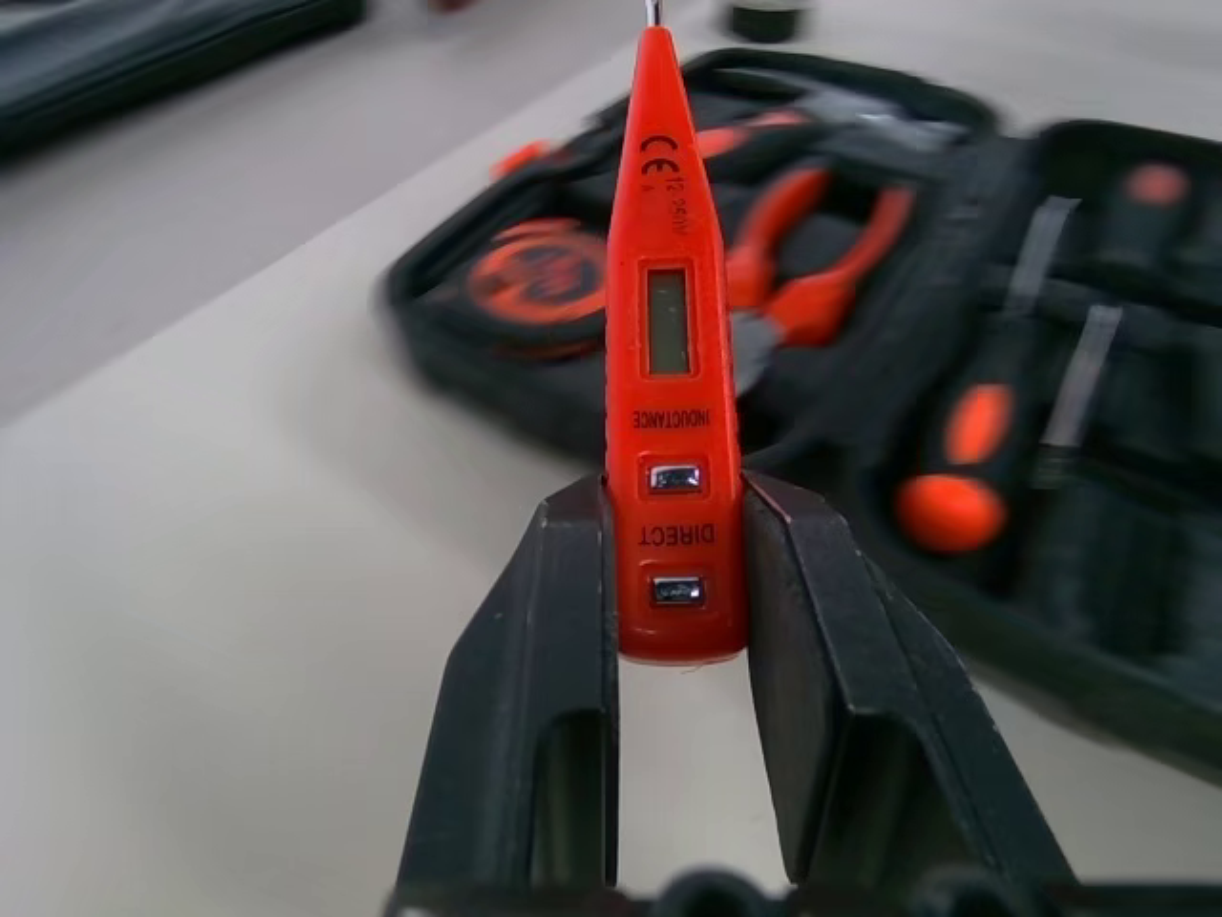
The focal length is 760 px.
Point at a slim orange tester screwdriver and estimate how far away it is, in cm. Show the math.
Pixel: (659, 325)
Opposite edges: (606, 335), (728, 328)
Size in pixels = sqrt((728 - 606)**2 + (335 - 328)**2) = 122 px
Actual size ~ 1.6 cm
Distance = focal length * actual size / size in pixels = 760 * 1.6 / 122 = 10.0 cm
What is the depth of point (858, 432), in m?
0.180
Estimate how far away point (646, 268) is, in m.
0.101
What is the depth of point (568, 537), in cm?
7.8
